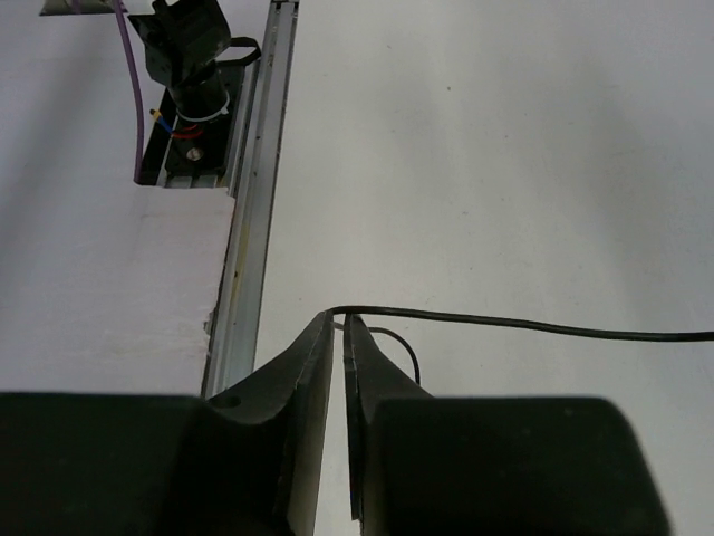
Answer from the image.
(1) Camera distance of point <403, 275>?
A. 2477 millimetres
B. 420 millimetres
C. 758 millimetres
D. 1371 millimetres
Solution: B
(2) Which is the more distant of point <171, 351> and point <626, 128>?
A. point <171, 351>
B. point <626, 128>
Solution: B
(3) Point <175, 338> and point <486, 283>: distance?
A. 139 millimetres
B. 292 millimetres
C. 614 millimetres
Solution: B
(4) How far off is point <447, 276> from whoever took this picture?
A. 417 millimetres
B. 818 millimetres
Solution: A
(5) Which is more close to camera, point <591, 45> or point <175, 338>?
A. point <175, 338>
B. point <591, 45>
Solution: A
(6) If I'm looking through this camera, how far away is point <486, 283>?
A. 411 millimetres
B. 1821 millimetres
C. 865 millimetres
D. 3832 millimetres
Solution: A
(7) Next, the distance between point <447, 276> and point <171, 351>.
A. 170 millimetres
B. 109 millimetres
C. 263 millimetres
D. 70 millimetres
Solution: C
